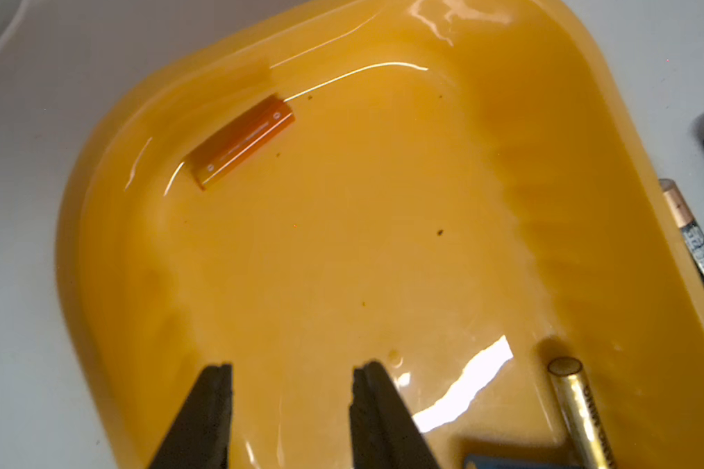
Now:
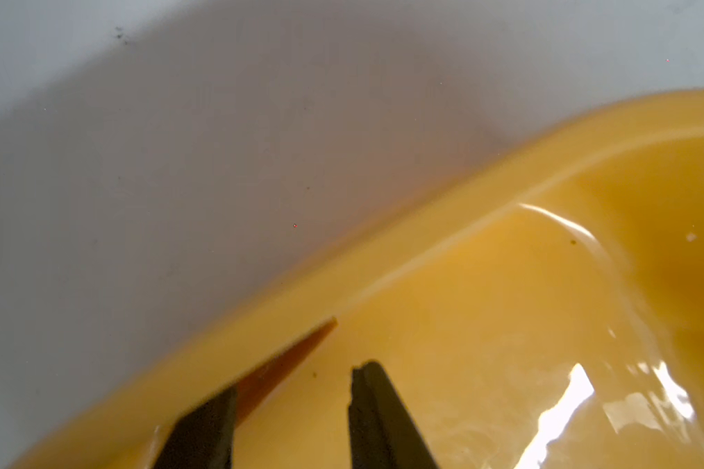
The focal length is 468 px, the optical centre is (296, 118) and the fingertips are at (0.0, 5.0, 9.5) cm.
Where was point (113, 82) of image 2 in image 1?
out of view
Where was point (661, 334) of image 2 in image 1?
[481, 151]
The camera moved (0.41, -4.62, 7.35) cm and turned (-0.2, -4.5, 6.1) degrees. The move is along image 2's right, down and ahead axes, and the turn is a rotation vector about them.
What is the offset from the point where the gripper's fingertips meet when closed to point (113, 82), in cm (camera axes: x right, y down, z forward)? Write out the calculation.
Same point in image 1: out of view, so can't triangulate
Depth by eye ≈ 12.1 cm
Right of the camera = (x - centre x) * depth / focal length = (113 - 296) * 12.1 / 468 = -4.7 cm
Down from the camera = (y - centre y) * depth / focal length = (82 - 118) * 12.1 / 468 = -0.9 cm
Offset = (right, down, depth) - fingertips = (-4.7, -0.9, 12.1) - (0.0, 5.0, 9.5) = (-4.7, -5.9, 2.6) cm
Between the fingers? no
